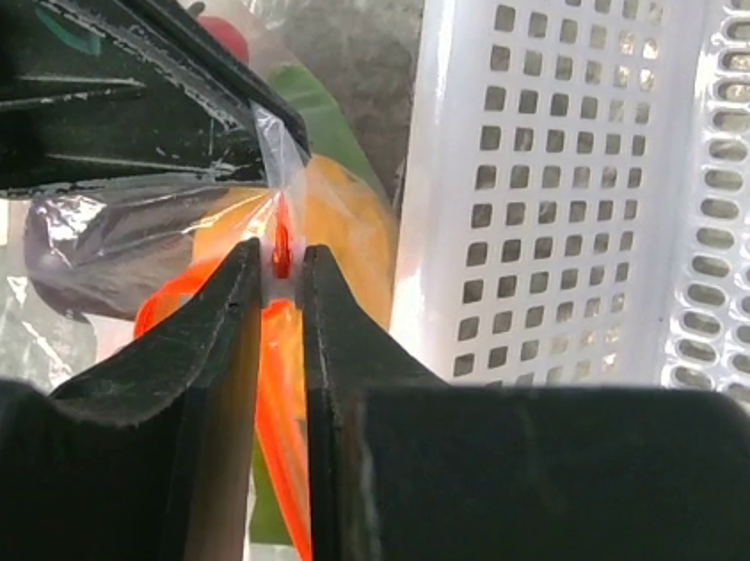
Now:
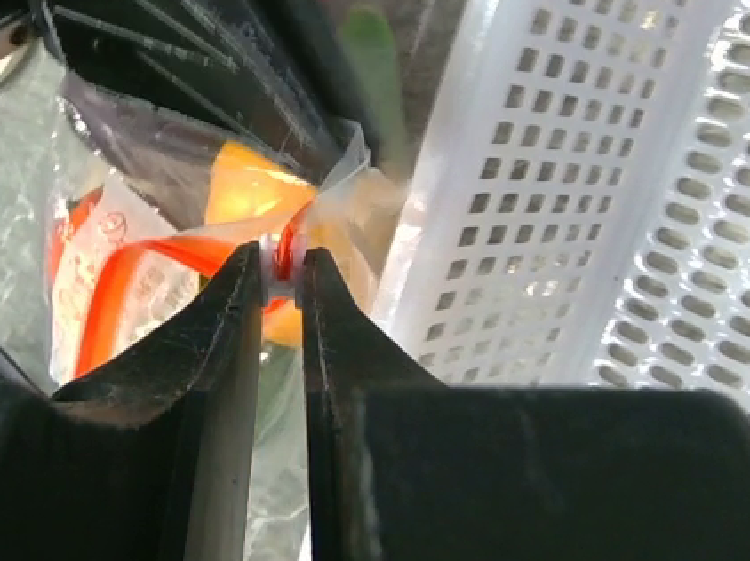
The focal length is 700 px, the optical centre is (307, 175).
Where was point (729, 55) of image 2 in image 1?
[722, 65]
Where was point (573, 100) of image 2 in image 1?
[559, 134]
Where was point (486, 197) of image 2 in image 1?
[484, 247]
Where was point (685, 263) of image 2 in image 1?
[730, 291]
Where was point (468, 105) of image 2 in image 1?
[440, 153]
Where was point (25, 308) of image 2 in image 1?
hidden
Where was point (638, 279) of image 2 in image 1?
[685, 317]
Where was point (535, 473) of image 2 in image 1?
on the gripper
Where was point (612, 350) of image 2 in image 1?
hidden
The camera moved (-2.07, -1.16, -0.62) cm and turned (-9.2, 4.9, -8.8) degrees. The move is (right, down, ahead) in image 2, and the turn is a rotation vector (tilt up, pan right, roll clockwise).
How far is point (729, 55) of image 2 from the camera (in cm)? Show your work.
In image 1: (722, 65)
Lens distortion: small
Corrected for the turn = (722, 65) rotated by (9.2, -4.9, 8.8) degrees = (676, 15)
Parallax in x = 676 - 729 = -53 px
Pixels from centre = 676 - 307 = 369 px
Depth = (focal length * move right - pixels from centre * move ahead) / parallax = (700 * (-2.07) - 369 * (-0.62)) / (-53) = (-1449 - (-228.78)) / (-53) = -1220.22 / (-53) = 23.0 cm
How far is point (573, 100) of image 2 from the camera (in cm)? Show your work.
In image 1: (559, 134)
Lens distortion: small
Corrected for the turn = (559, 134) rotated by (9.2, -4.9, 8.8) degrees = (509, 57)
Parallax in x = 509 - 573 = -64 px
Pixels from centre = 509 - 307 = 202 px
Depth = (focal length * move right - pixels from centre * move ahead) / parallax = (700 * (-2.07) - 202 * (-0.62)) / (-64) = (-1449 - (-125.24)) / (-64) = -1323.76 / (-64) = 20.7 cm
